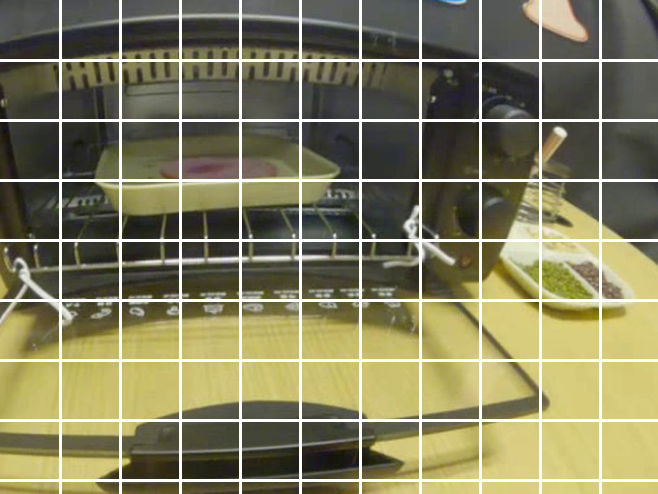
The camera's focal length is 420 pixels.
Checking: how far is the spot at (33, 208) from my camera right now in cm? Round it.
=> 22 centimeters.
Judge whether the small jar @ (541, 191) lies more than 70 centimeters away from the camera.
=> No.
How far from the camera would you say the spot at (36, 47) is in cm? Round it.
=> 15 centimeters.
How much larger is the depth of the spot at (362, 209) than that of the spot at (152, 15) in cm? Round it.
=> 16 centimeters.
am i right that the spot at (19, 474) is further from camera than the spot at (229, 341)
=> No.
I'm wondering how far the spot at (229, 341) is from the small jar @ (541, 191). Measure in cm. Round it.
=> 47 centimeters.
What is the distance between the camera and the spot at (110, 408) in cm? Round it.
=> 17 centimeters.
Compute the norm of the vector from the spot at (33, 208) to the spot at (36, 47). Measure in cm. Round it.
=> 12 centimeters.
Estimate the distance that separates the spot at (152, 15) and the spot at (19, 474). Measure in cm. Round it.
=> 27 centimeters.
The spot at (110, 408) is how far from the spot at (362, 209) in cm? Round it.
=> 24 centimeters.
